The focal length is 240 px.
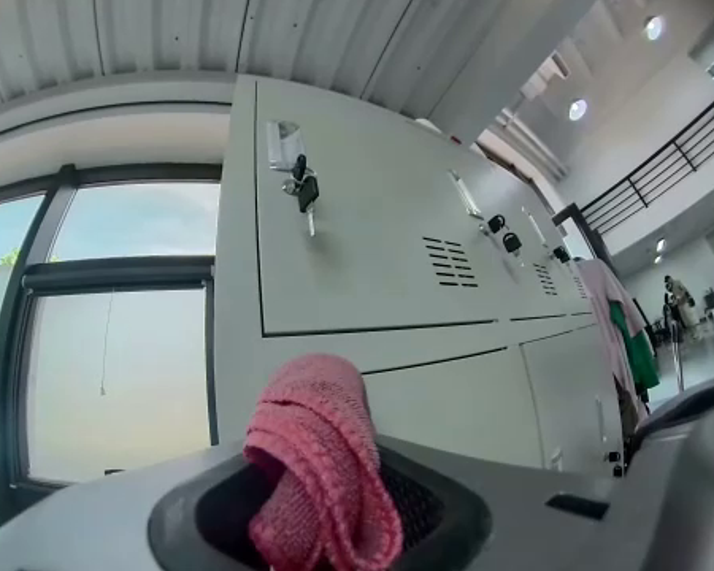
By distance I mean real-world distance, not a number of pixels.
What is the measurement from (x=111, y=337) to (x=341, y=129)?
91.3 centimetres

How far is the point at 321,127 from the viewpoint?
11.86 inches

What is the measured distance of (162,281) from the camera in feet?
2.305

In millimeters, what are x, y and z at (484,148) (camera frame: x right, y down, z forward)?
(2326, -2467, 3968)

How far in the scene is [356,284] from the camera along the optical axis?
195 millimetres

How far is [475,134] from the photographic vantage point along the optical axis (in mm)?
1444

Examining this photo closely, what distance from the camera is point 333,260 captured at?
7.73 inches

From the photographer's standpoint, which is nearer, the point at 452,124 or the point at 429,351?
the point at 429,351

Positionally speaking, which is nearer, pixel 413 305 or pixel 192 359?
pixel 413 305

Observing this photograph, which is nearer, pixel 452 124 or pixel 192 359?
pixel 192 359

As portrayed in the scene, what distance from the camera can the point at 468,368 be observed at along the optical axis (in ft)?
0.695

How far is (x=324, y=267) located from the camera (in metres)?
0.189

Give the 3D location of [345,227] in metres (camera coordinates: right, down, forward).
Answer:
(-0.010, -0.054, 0.221)

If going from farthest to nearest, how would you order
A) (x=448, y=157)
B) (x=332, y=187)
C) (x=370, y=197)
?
(x=448, y=157), (x=370, y=197), (x=332, y=187)

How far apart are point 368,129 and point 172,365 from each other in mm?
838

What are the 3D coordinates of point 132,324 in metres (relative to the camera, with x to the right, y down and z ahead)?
(-0.764, 0.111, 0.593)

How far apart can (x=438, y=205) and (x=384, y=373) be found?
252mm

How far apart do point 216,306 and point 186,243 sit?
980 mm

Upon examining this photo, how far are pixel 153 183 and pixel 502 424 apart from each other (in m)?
1.547

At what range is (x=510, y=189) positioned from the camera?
580mm

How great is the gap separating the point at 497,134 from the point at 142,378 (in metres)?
5.811

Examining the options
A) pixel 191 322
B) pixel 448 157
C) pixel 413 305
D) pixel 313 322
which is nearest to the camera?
pixel 313 322

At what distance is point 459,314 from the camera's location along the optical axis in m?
0.239
